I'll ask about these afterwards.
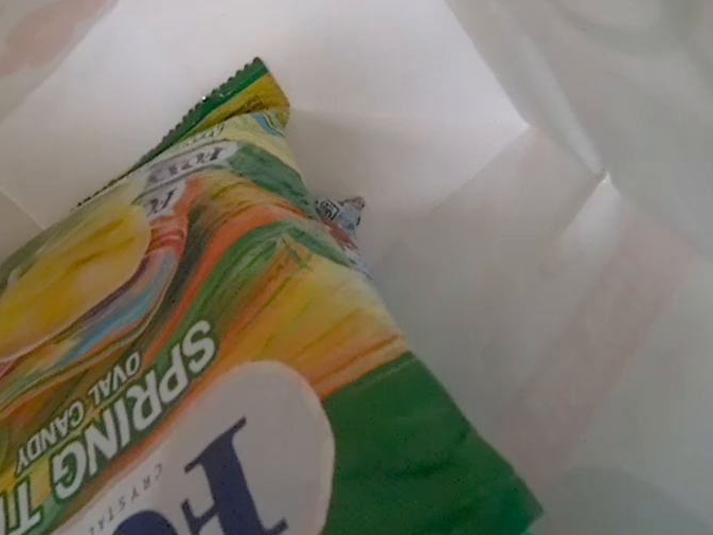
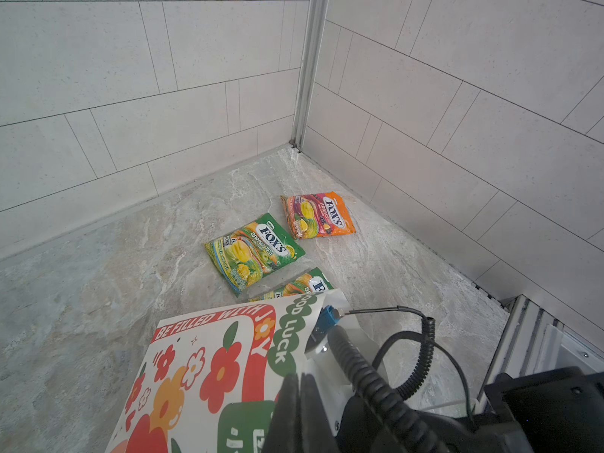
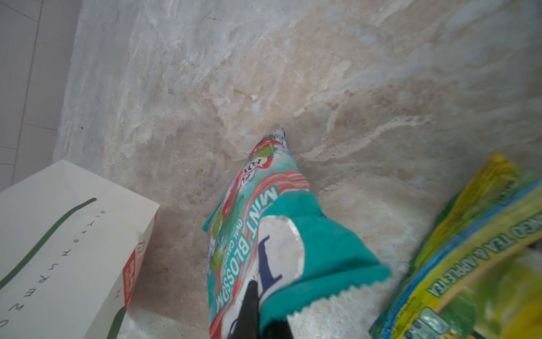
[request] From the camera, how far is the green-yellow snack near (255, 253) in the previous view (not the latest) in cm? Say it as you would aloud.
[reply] fifty centimetres
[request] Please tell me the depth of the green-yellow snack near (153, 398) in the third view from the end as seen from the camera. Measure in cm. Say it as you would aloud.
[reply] fourteen centimetres
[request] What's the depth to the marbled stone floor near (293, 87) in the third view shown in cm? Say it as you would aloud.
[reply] eighteen centimetres
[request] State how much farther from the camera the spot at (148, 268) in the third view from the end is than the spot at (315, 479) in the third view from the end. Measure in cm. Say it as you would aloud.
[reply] four centimetres
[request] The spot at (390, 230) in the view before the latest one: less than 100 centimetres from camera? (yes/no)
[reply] yes
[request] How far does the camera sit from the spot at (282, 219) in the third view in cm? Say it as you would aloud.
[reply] eight centimetres
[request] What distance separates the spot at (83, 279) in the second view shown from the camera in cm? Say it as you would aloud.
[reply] forty-four centimetres
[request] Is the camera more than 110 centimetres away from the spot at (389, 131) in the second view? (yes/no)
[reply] no
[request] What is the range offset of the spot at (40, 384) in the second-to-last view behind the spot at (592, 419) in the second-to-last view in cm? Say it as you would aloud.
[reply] twenty-one centimetres
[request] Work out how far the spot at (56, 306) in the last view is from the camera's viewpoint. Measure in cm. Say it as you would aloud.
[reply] thirteen centimetres
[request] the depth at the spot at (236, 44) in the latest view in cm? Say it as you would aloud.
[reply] twenty-two centimetres
